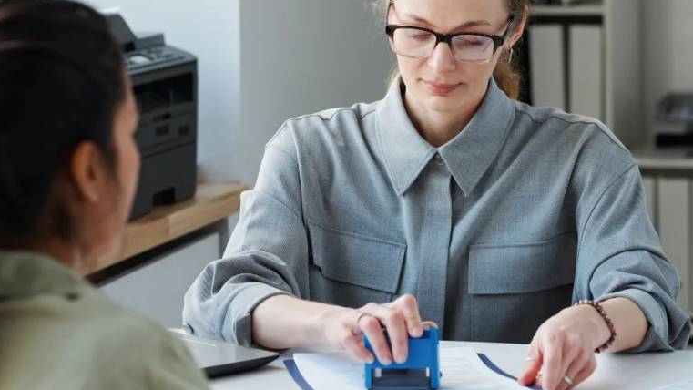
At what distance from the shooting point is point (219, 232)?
3.03 m

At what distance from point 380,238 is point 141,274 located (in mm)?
921

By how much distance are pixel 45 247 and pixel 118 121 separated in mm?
108

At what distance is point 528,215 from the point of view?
6.39 feet

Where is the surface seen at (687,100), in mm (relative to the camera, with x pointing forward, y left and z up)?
(3718, -981, 271)

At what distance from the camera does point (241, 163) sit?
3.02m

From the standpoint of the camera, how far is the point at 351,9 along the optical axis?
11.3 feet

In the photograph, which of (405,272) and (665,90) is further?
(665,90)

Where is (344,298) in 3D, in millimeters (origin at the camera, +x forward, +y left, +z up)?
(1986, 3, -160)

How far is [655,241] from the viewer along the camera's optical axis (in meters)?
1.86

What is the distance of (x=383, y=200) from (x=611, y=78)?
1692 millimetres

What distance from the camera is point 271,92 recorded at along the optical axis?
3.09 m

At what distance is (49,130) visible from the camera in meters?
0.88

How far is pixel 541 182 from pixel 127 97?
42.4 inches

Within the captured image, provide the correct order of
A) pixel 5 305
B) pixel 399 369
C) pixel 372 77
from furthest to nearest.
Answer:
pixel 372 77 → pixel 399 369 → pixel 5 305

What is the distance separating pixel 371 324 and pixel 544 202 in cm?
51

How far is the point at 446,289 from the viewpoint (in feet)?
6.39

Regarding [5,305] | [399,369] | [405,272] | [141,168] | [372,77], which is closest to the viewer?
[5,305]

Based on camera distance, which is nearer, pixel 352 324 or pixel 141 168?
pixel 352 324

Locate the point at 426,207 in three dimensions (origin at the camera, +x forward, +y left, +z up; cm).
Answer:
(196, -12, -2)

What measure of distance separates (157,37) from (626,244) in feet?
4.42

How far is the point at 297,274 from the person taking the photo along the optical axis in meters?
1.94

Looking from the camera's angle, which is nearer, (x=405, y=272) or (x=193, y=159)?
(x=405, y=272)
